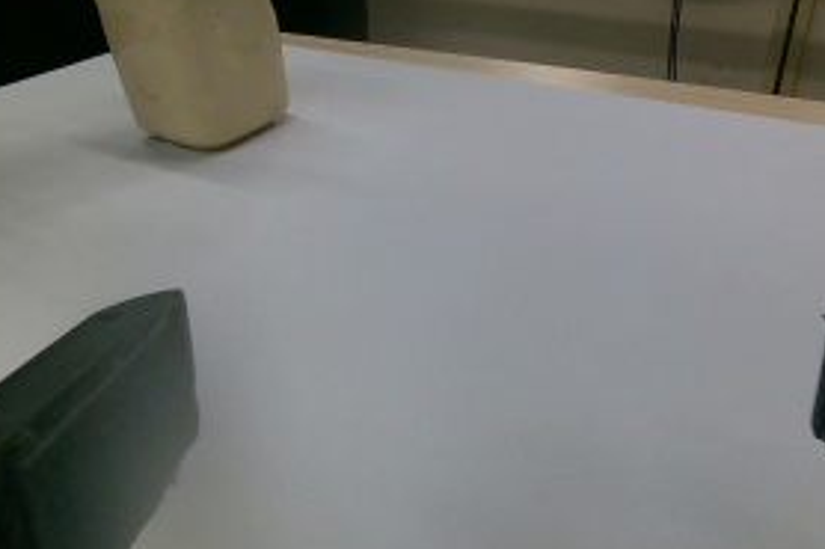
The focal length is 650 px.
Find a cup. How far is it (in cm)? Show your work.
Position in the image: (194, 40)
Edge pixels: (118, 63), (275, 10)
Size in pixels = √((275 - 118)² + (63 - 10)²) = 166 px
Physical size ≈ 9.8 cm
Depth = focal length · physical size / size in pixels = 650 · 9.8 / 166 = 38.4 cm
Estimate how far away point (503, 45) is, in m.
1.619
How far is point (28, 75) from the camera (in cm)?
85.1
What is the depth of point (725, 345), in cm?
22.4
